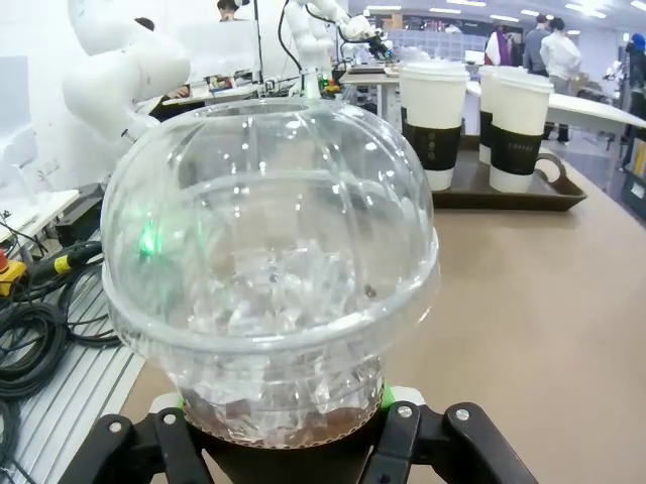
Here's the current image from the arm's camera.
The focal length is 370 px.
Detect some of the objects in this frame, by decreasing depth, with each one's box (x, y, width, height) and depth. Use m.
brown serving tray: [433, 135, 153, 77]; 0.494 m
white paper cup: [478, 66, 49, 98]; 0.486 m
white paper cup: [400, 60, 69, 131]; 0.396 m
white paper cup: [490, 73, 63, 120]; 0.390 m

